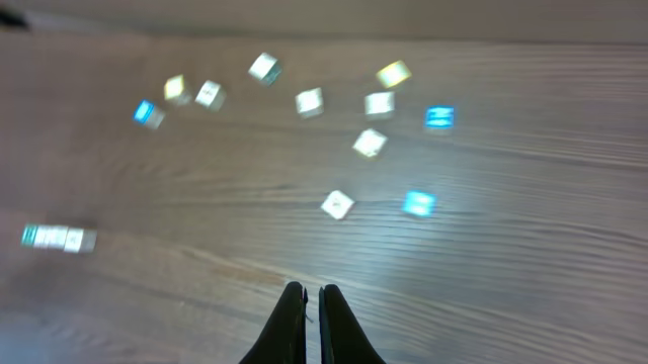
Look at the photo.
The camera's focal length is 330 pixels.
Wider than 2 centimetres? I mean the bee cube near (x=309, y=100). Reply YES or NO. YES
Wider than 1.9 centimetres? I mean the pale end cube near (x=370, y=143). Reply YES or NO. YES
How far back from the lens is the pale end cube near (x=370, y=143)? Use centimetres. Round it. 45 centimetres
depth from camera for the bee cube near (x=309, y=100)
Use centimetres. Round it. 49 centimetres
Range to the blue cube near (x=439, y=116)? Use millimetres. 435 millimetres
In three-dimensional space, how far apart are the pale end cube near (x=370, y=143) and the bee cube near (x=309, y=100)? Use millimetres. 113 millimetres
